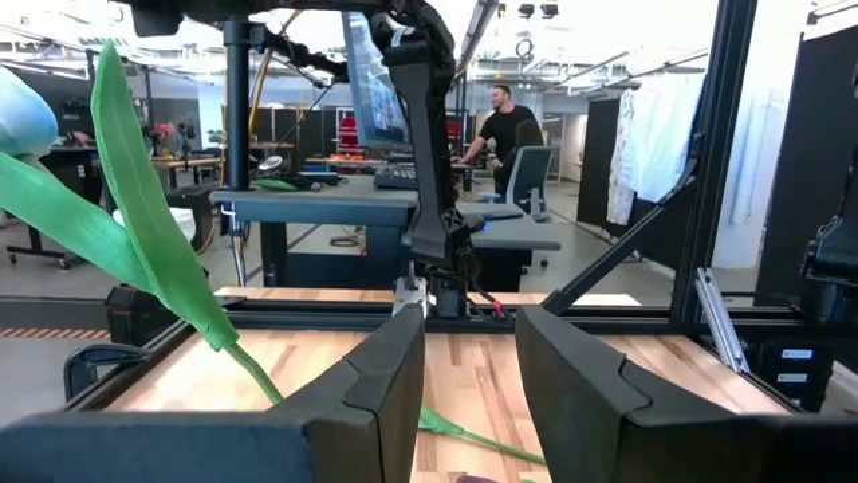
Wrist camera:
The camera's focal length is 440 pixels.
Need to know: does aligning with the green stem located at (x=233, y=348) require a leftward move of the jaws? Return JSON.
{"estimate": true}
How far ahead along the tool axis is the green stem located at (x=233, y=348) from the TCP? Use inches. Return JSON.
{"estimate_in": 1.7}
